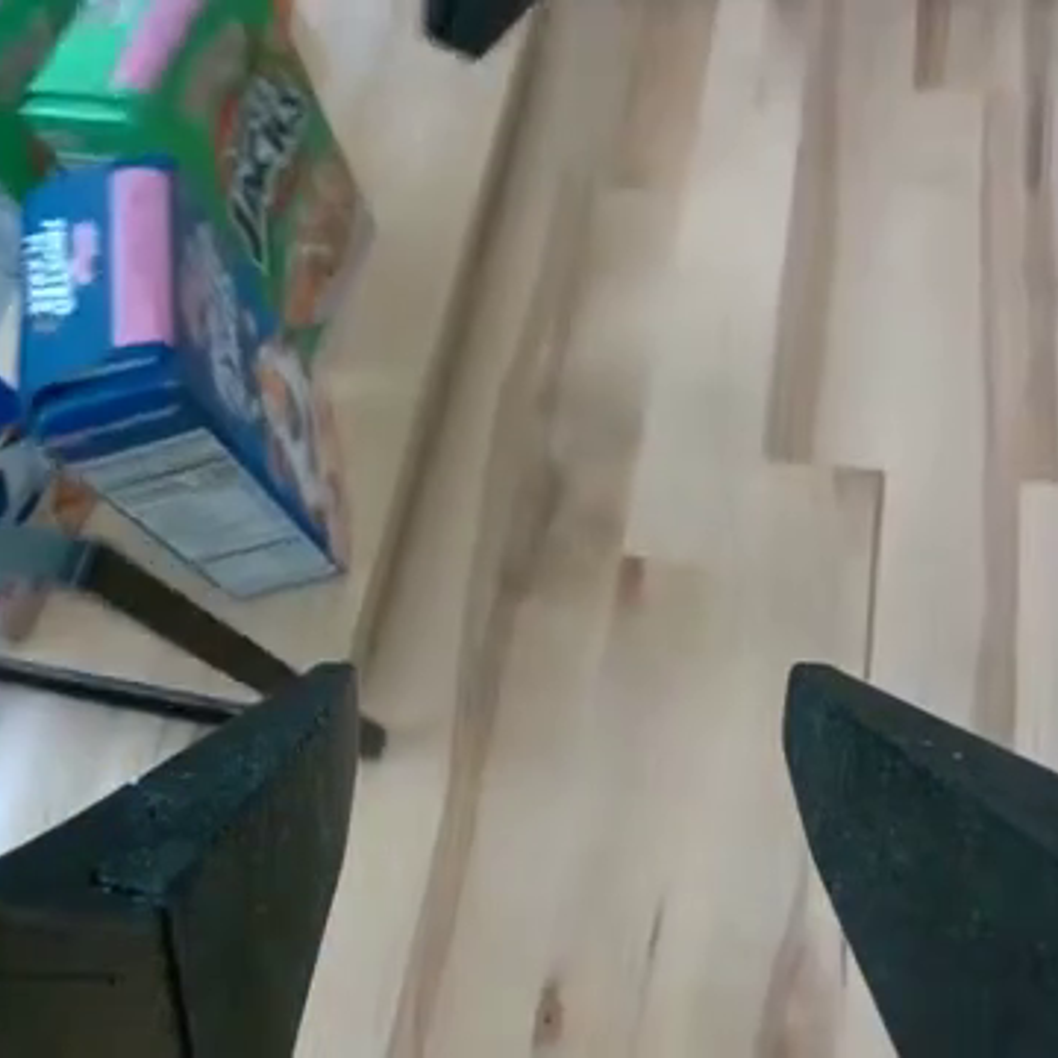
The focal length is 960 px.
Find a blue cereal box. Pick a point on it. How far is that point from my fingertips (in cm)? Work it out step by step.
Where the fingertips would meet: pixel (575, 704), depth ≈ 11.0 cm
Blue cereal box: pixel (168, 386), depth ≈ 21.4 cm
Forward = object depth - fingertip depth = 21.4 - 11.0 = 10.4 cm
Right of the fingertips ≈ -8.2 cm
Down from the fingertips ≈ -5.3 cm
Straight-line distance = sqrt(forward^2 + right^2 + down^2) = sqrt(10.4^2 + (-8.2)^2 + (-5.3)^2) = 14.3 cm
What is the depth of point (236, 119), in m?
0.288
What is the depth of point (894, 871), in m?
0.083
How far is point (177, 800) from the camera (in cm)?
7.1
